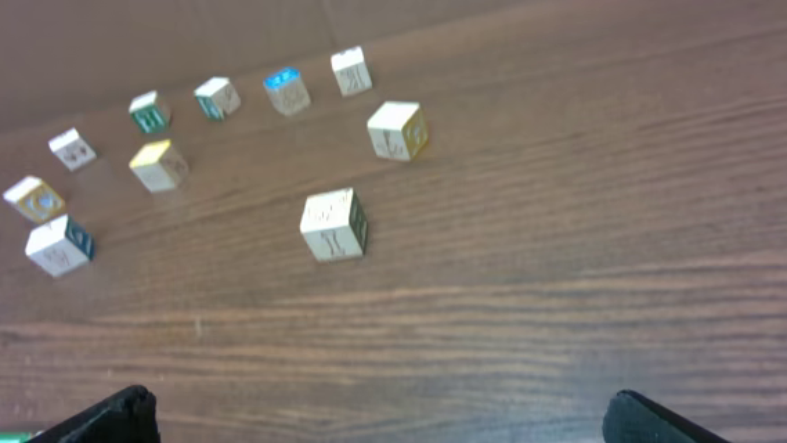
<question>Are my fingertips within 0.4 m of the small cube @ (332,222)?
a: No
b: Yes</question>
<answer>b</answer>
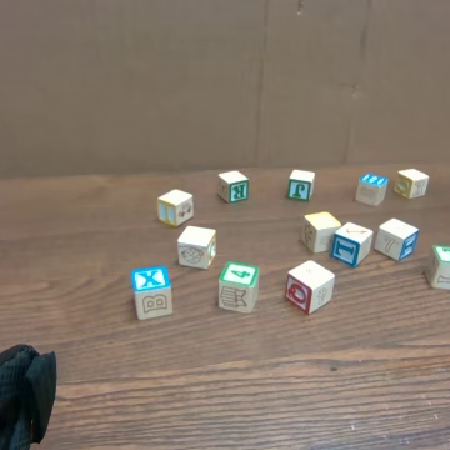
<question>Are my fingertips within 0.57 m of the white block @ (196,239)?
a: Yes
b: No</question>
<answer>a</answer>
